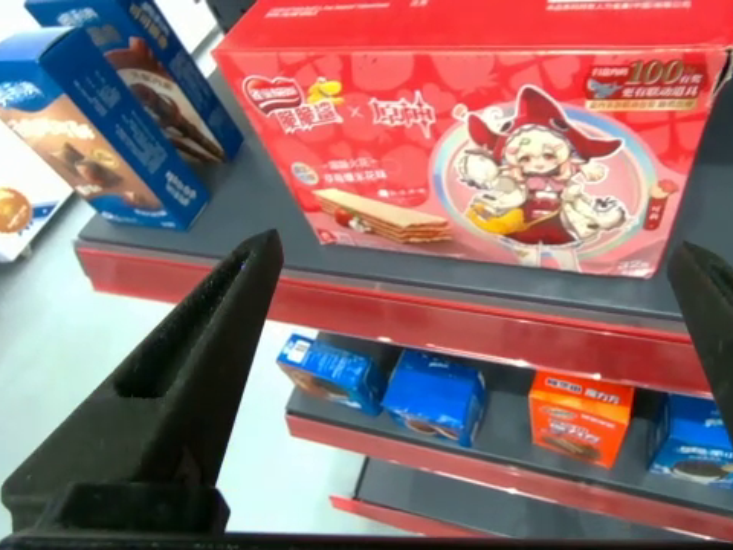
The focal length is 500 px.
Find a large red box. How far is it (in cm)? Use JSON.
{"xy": [481, 127], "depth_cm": 23.1}
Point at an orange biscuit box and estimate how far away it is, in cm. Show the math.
Pixel: (579, 407)
Edge pixels: (531, 409), (627, 428)
Apparent span = sqrt((627 - 531)**2 + (428 - 409)**2) = 98 px
Physical span ~ 10.2 cm
Distance from the camera = focal length * physical span / apparent span = 500 * 10.2 / 98 = 52.0 cm
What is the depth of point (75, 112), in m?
0.312
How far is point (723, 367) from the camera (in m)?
0.104
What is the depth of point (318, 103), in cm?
24.7
